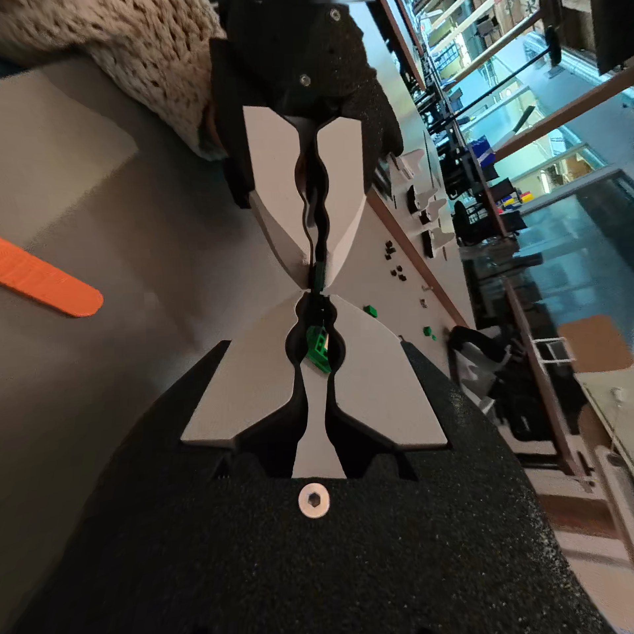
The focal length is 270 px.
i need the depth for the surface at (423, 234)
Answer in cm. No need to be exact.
about 57 cm

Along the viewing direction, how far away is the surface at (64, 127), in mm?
about 140 mm

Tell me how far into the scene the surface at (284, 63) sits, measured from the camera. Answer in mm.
about 131 mm

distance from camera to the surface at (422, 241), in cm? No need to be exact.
about 56 cm

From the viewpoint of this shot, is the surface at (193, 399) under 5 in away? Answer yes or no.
yes

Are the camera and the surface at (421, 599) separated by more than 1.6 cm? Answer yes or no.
yes

